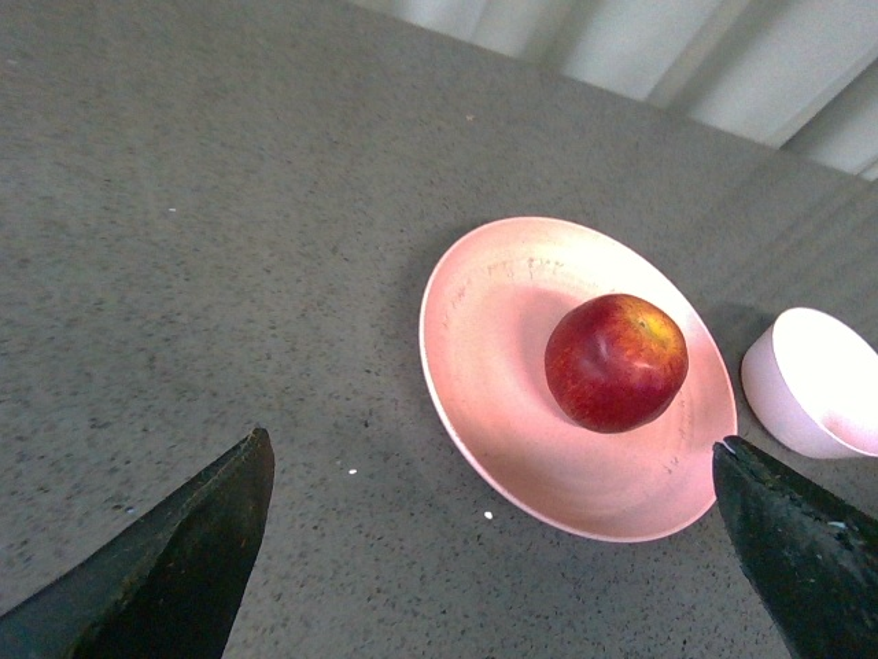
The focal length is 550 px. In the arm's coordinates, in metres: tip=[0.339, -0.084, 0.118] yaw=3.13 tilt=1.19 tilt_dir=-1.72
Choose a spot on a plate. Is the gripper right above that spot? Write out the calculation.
Plate: pixel (504, 284)
Going straight down, the gripper lands at: (305, 621)
Offset right in the picture ≈ 0.101 m
Offset up in the picture ≈ 0.217 m
Picture right, in the arm's axes = (cos(yaw), sin(yaw)) = (cos(3.13), sin(3.13)) = (-1.000, 0.012)
Picture up, in the arm's axes = (-sin(yaw), cos(yaw)) = (-0.012, -1.000)
Move = offset right × picture right + offset up × picture up = 0.101 × (-1.000, 0.012) + 0.217 × (-0.012, -1.000) = (-0.104, -0.216) m
Target = tip + move = (0.339, -0.084) + (-0.104, -0.216) = (0.235, -0.300) m
Length of the move = √((-0.104)² + (-0.216)²) = 0.240 m
Lined up (within 0.02 m)? 0.240 ≥ 0.02, so no
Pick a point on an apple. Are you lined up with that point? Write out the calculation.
Apple: pixel (618, 356)
Going straight down, the gripper lands at: (305, 621)
Offset right in the picture ≈ 0.138 m
Offset up in the picture ≈ 0.131 m
Picture right, in the arm's axes = (cos(yaw), sin(yaw)) = (cos(3.13), sin(3.13)) = (-1.000, 0.012)
Picture up, in the arm's axes = (-sin(yaw), cos(yaw)) = (-0.012, -1.000)
Move = offset right × picture right + offset up × picture up = 0.138 × (-1.000, 0.012) + 0.131 × (-0.012, -1.000) = (-0.140, -0.129) m
Target = tip + move = (0.339, -0.084) + (-0.140, -0.129) = (0.199, -0.213) m
Length of the move = √((-0.140)² + (-0.129)²) = 0.190 m
Lined up (within 0.02 m)? 0.190 ≥ 0.02, so no
